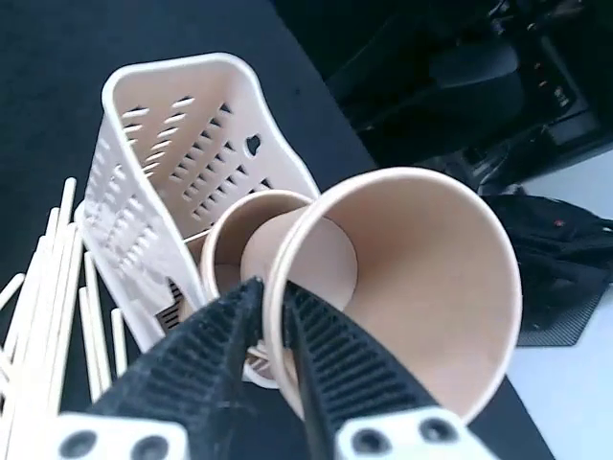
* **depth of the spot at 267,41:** 41.2cm
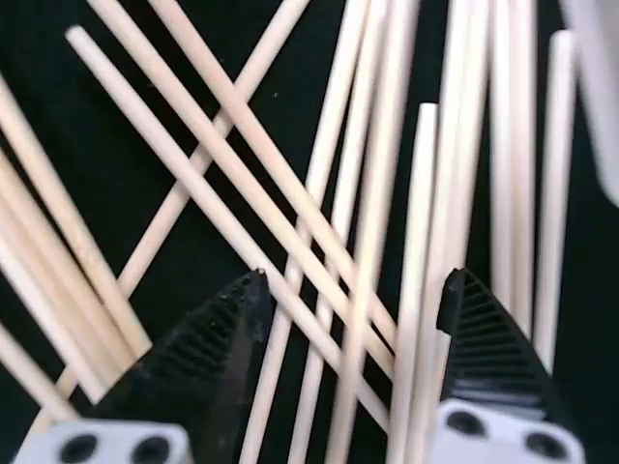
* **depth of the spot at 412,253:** 13.8cm
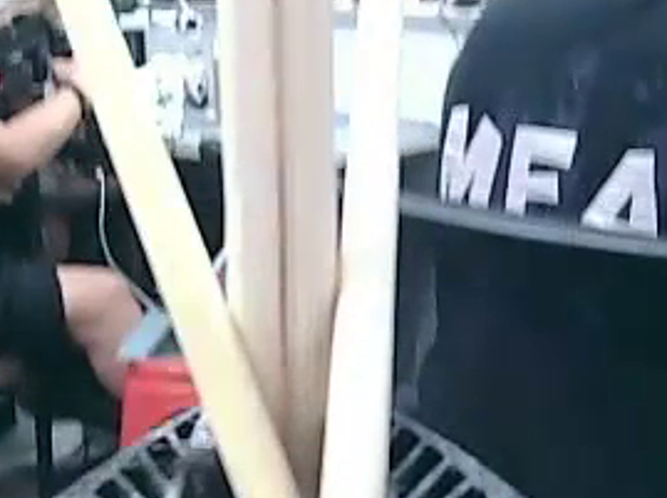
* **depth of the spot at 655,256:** 58.4cm
